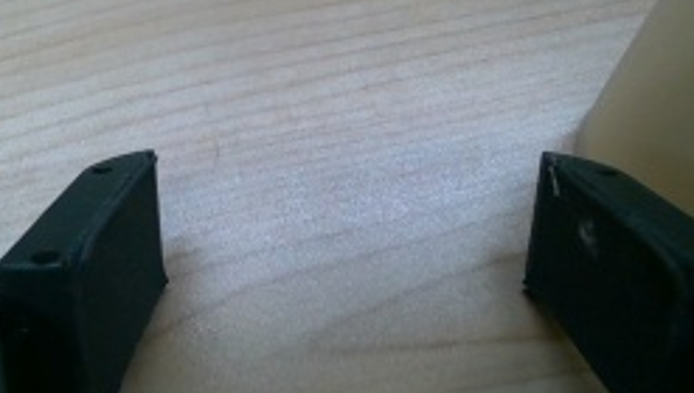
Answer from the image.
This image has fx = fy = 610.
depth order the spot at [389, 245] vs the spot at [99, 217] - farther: the spot at [389, 245]
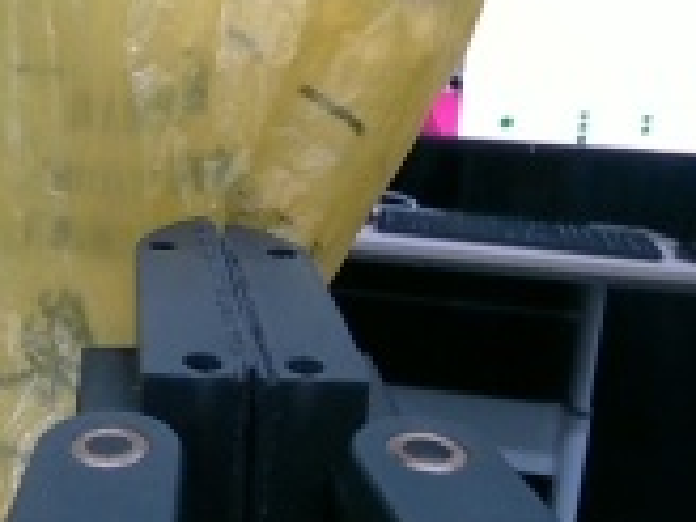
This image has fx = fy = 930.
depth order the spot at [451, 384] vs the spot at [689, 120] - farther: the spot at [451, 384]
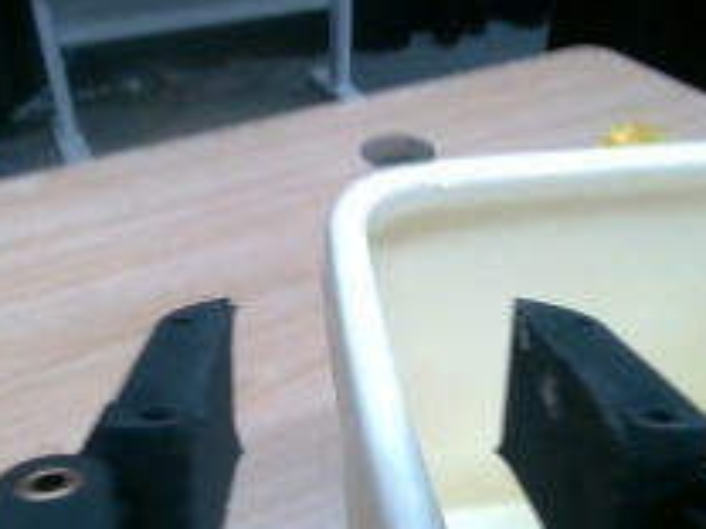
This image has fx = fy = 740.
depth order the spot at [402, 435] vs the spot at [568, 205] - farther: the spot at [568, 205]
